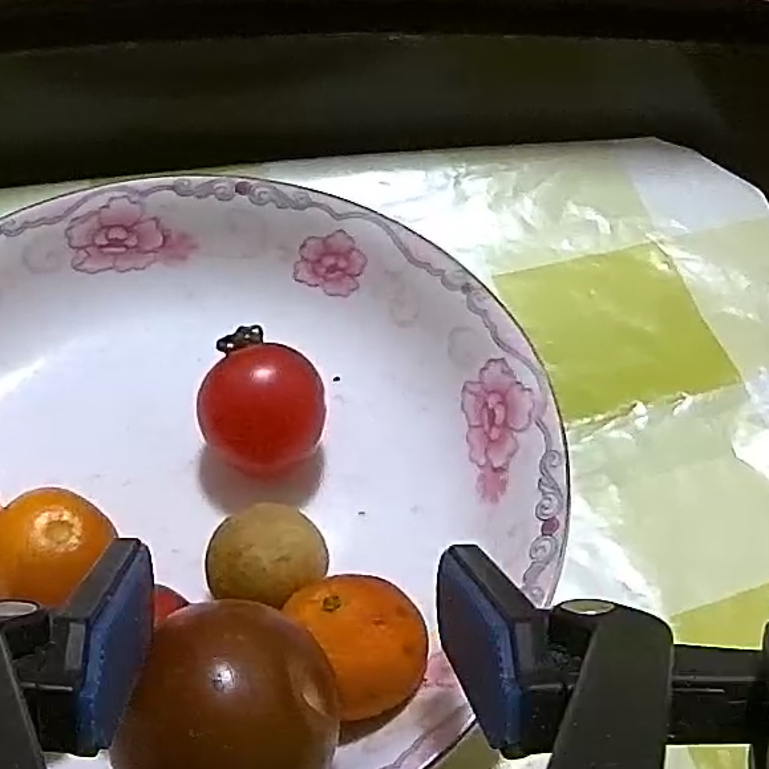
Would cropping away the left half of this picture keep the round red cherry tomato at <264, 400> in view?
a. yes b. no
b.
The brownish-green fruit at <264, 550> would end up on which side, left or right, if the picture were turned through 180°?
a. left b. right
b.
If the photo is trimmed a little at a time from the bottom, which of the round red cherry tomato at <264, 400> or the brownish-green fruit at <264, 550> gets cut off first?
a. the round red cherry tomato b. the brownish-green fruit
b.
